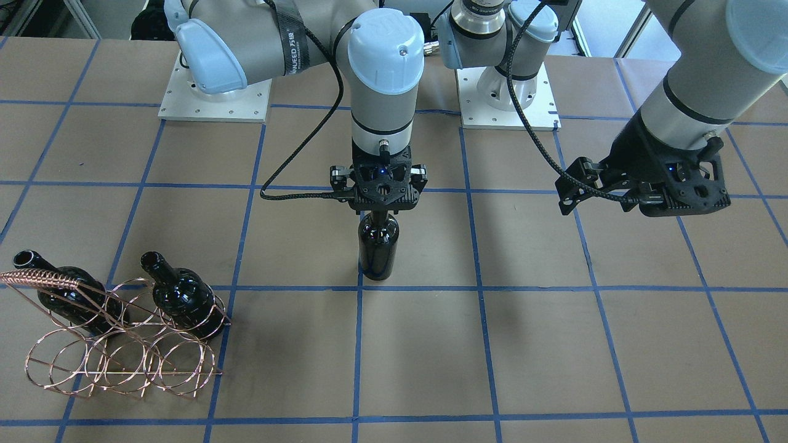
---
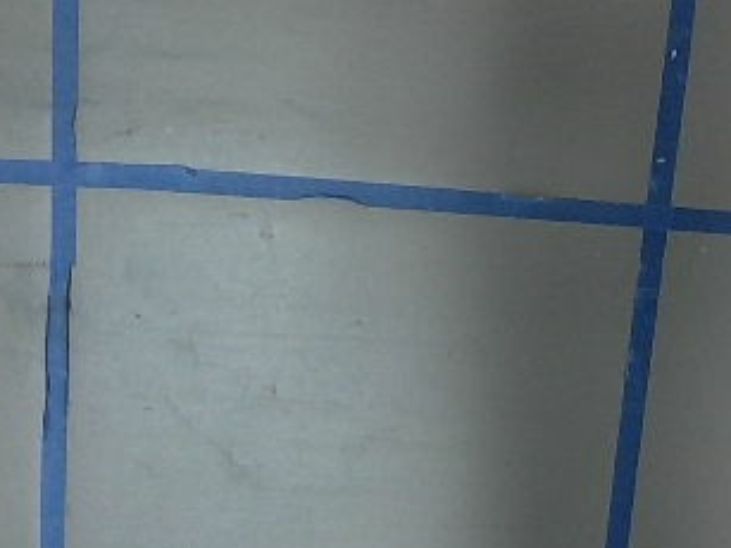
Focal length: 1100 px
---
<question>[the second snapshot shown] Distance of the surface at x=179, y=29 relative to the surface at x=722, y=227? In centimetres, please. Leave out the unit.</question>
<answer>23</answer>
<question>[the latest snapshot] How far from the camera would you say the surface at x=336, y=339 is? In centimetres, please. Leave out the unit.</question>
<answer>46</answer>
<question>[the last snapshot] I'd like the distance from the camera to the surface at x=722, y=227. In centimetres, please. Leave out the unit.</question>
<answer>45</answer>
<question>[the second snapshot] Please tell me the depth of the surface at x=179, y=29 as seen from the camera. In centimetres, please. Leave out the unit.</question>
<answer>43</answer>
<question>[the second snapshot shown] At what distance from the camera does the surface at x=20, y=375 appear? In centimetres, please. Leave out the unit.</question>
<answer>47</answer>
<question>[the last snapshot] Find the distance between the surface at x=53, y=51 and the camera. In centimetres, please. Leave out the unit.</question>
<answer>44</answer>
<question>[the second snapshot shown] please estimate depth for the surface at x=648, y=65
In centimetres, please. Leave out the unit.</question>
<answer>43</answer>
